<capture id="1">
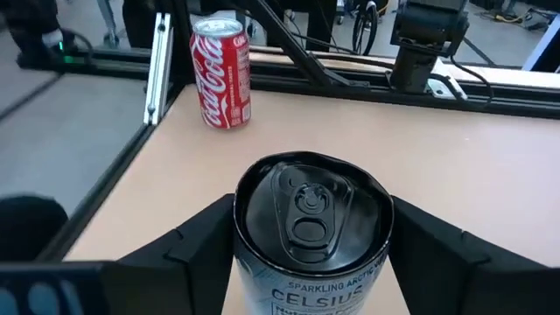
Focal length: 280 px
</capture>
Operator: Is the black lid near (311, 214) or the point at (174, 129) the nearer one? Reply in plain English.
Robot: It looks like the black lid near (311, 214) is nearer.
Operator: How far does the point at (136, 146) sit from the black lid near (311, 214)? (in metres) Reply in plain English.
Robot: Approximately 0.324 meters.
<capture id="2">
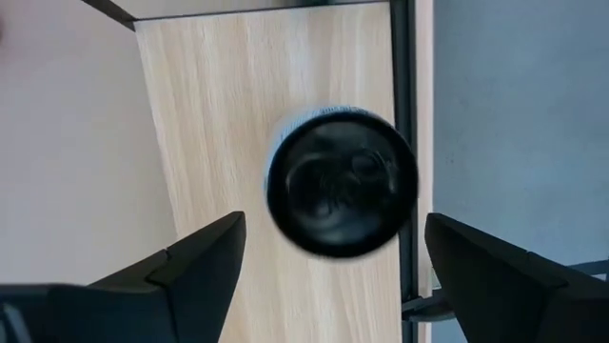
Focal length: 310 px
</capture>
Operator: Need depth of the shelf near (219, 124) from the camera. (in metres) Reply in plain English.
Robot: Roughly 0.193 meters.
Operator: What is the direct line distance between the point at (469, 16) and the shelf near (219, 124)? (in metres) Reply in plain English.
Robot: They're about 1.075 meters apart.
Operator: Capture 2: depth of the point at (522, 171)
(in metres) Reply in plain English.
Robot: It's about 1.125 meters away.
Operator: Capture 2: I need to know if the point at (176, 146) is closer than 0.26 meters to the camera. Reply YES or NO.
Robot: YES
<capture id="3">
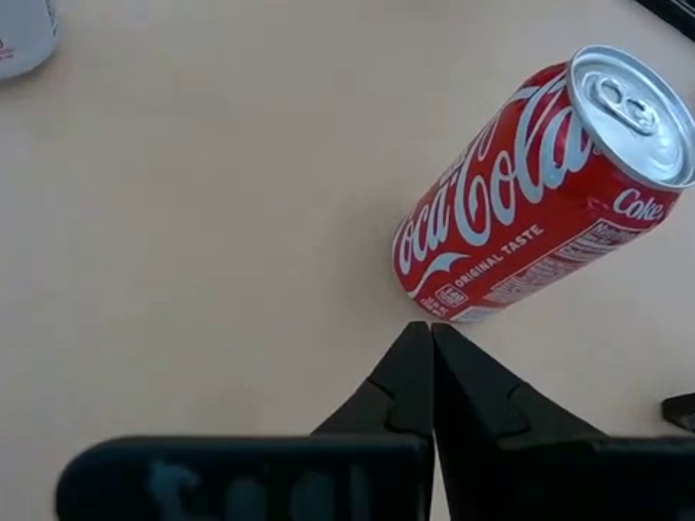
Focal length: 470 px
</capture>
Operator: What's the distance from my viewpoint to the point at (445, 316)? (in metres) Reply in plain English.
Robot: I'd estimate 0.219 meters.
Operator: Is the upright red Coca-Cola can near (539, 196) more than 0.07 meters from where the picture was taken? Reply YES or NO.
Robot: YES
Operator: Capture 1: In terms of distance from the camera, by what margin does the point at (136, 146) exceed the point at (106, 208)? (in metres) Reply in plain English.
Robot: Estimated 0.070 meters.
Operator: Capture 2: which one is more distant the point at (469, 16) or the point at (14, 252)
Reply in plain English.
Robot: The point at (469, 16), by depth.
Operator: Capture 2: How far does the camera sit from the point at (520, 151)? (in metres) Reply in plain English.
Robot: Depth: 1.103 meters.
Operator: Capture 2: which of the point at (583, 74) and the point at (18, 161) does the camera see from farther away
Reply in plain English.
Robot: That would be the point at (583, 74).
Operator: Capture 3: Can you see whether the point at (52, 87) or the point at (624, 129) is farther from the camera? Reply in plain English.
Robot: The point at (52, 87), it's more distant.
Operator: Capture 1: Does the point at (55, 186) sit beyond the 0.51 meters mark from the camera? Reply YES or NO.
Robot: YES
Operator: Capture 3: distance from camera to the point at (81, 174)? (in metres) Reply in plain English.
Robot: The point at (81, 174) sits about 0.201 meters away.
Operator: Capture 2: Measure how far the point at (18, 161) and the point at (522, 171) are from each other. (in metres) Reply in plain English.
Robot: roughly 1.355 meters
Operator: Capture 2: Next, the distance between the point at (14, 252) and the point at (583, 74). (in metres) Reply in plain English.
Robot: Around 1.519 meters.
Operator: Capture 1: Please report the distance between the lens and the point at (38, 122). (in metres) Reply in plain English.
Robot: Depth: 1.618 meters.
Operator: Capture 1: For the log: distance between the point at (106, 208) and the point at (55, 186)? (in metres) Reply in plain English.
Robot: Roughly 1.322 meters.
